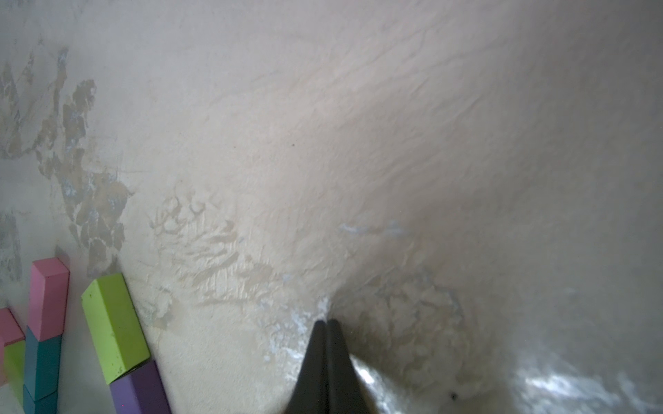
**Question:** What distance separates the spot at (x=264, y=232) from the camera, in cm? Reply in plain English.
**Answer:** The spot at (x=264, y=232) is at a depth of 11.2 centimetres.

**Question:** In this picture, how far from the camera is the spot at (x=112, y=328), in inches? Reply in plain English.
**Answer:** In this image, the depth of the spot at (x=112, y=328) is roughly 5.8 inches.

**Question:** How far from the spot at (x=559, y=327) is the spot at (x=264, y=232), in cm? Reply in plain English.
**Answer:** The straight-line distance between the spot at (x=264, y=232) and the spot at (x=559, y=327) is 11.0 centimetres.

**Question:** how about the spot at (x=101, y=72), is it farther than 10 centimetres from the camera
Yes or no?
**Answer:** yes

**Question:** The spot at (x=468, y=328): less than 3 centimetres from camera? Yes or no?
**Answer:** no

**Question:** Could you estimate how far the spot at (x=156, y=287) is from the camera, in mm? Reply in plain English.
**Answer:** In camera coordinates, the spot at (x=156, y=287) has a depth of 151 millimetres.

